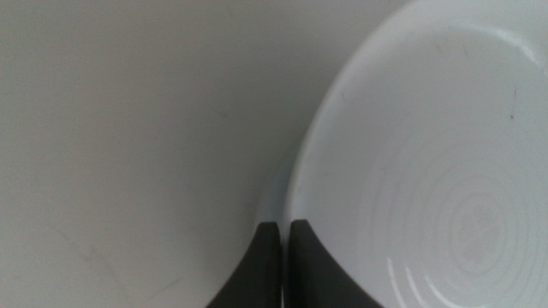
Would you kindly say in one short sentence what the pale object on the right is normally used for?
It is normally used for holding or serving food.

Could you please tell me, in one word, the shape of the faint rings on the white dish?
Circular

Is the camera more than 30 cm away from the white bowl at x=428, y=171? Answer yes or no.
no

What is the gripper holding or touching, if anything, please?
The rim of a white dish

